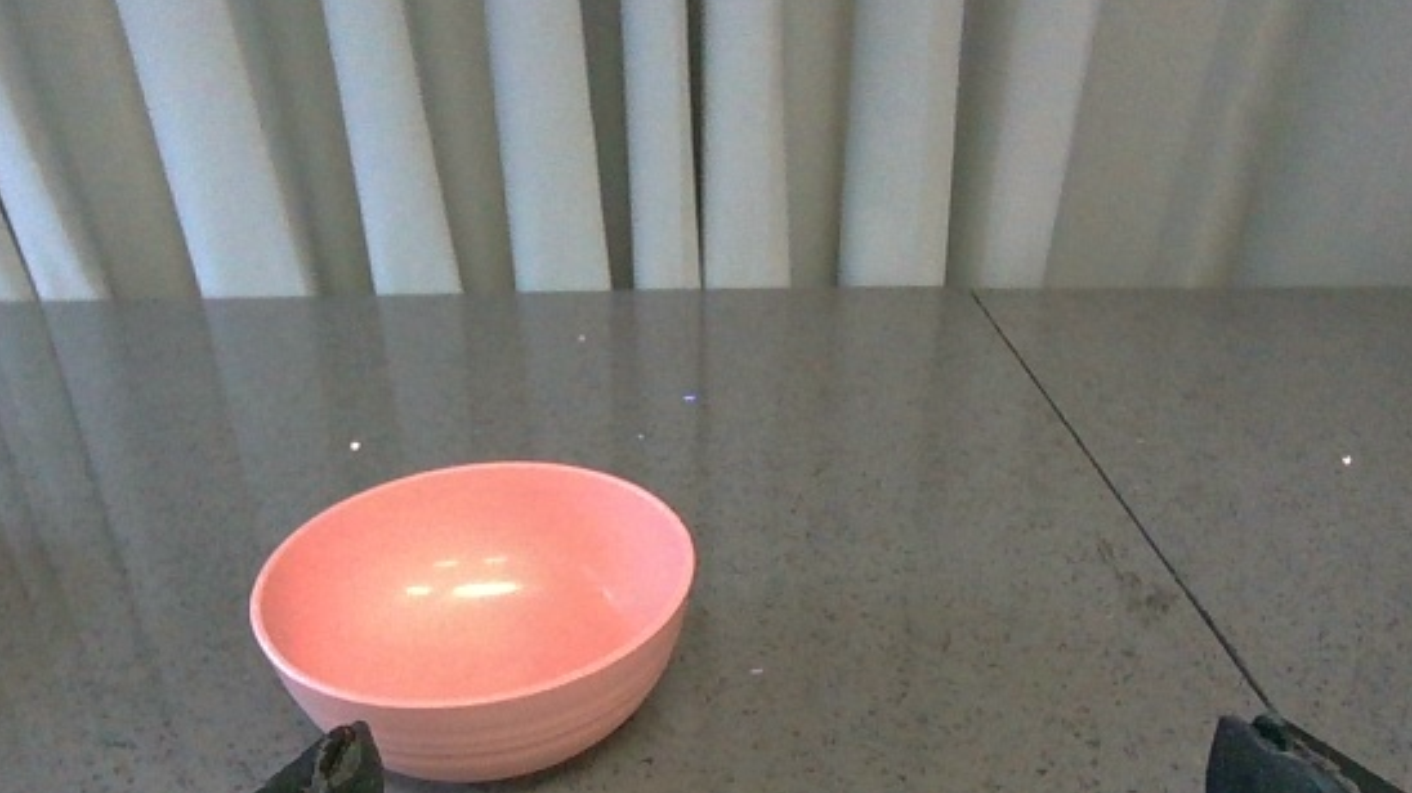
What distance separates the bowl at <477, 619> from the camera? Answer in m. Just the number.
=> 0.380
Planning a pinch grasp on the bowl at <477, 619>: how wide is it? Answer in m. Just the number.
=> 0.124
